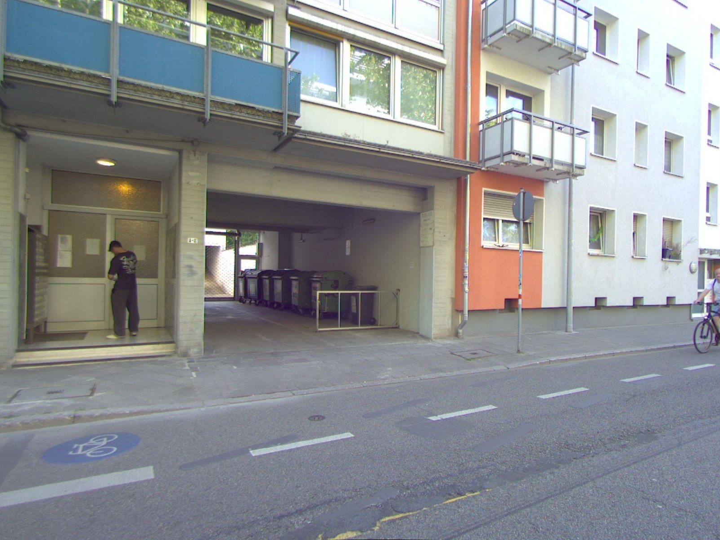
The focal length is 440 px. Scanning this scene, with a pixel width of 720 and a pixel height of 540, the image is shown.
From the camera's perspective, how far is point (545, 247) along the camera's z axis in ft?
37.7

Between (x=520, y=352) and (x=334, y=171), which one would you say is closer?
(x=520, y=352)

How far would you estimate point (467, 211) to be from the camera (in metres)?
10.3

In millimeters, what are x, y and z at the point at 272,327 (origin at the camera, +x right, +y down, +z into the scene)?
(-2050, 1312, 10657)

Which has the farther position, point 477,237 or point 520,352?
point 477,237

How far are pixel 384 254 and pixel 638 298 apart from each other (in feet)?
27.5

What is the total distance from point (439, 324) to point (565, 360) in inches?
112

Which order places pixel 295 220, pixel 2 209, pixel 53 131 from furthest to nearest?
pixel 295 220 > pixel 53 131 > pixel 2 209

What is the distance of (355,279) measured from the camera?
13717 millimetres

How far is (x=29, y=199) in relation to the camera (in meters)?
8.57

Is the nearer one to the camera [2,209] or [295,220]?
[2,209]

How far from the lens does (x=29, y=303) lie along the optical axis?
24.4ft

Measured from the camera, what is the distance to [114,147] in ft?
24.9

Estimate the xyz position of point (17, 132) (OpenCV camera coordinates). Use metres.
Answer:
(-4.91, -1.91, 6.68)

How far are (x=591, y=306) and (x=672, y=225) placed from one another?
503cm

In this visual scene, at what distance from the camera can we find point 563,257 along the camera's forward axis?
11.8 meters

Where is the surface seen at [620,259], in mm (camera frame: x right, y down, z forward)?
(7890, -307, 13009)

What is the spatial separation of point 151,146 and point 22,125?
5.50ft

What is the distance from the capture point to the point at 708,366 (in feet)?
24.8

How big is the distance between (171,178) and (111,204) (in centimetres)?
206

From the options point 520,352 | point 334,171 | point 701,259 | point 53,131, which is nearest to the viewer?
point 53,131

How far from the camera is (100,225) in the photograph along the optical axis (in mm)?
9243

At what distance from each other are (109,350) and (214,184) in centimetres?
323
